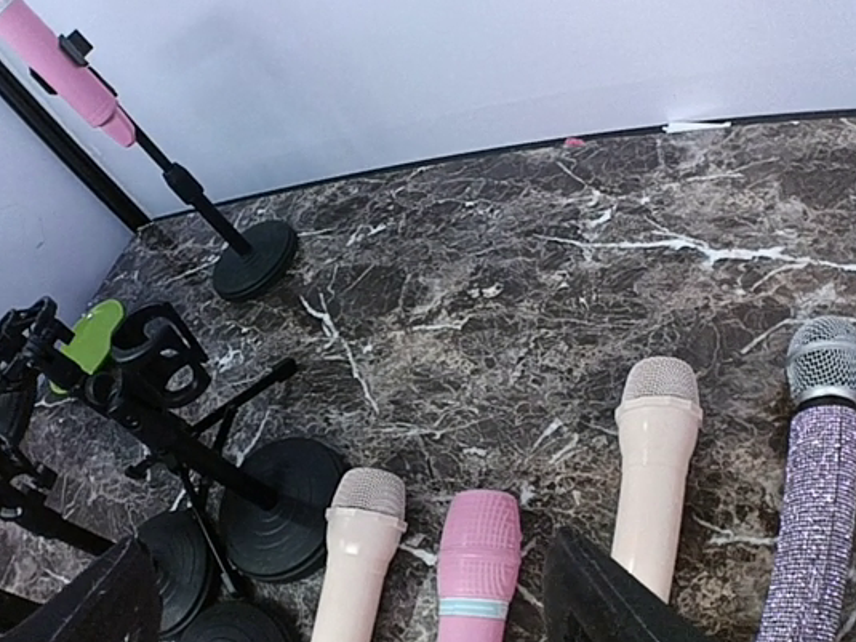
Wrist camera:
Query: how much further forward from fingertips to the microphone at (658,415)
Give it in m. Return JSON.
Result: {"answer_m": 0.130}
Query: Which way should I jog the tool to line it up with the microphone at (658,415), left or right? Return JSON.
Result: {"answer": "right"}
